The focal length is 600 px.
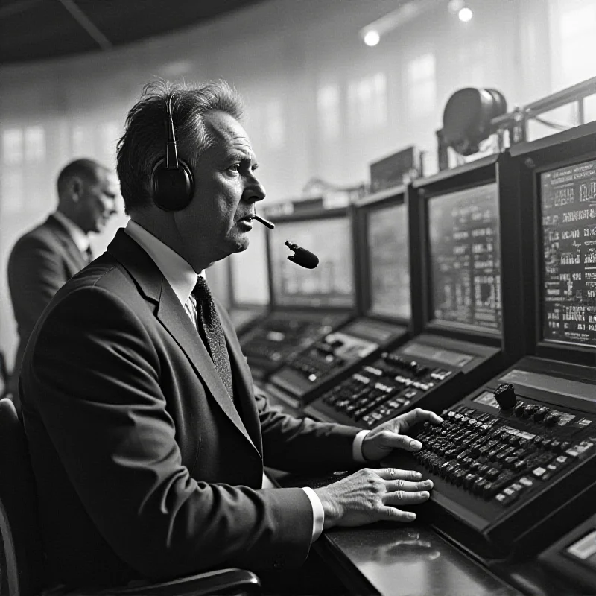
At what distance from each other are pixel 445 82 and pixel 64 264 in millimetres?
1991

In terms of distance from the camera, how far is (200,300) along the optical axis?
122 centimetres

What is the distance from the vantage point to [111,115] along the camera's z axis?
4277mm

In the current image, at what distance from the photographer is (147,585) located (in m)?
0.84

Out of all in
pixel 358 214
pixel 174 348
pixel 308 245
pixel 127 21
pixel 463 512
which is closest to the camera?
pixel 463 512

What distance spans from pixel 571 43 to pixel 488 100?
1.09 metres

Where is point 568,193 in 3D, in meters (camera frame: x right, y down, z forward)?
(0.51, -0.20, 1.12)

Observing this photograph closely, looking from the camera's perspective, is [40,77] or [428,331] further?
[40,77]

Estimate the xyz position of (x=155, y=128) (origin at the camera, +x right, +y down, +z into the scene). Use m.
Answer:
(-0.27, -0.32, 1.12)

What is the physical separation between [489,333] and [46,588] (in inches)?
40.0

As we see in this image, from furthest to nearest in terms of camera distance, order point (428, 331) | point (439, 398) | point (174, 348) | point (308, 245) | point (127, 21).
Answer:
point (127, 21) > point (308, 245) > point (428, 331) > point (439, 398) > point (174, 348)

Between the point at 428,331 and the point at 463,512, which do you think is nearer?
the point at 463,512

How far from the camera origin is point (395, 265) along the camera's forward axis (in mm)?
2016

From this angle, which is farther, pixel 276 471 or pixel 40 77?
pixel 40 77

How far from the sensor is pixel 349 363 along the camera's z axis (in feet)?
5.68

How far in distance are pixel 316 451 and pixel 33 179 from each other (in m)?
3.89

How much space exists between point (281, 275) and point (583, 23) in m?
1.60

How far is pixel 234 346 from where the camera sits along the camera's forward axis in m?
1.26

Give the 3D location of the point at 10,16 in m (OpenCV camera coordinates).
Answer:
(-1.77, -1.73, 3.68)

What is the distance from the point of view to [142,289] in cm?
102

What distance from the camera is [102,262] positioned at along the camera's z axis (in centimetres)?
105

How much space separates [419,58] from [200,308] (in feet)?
7.91

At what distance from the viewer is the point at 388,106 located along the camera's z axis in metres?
3.29
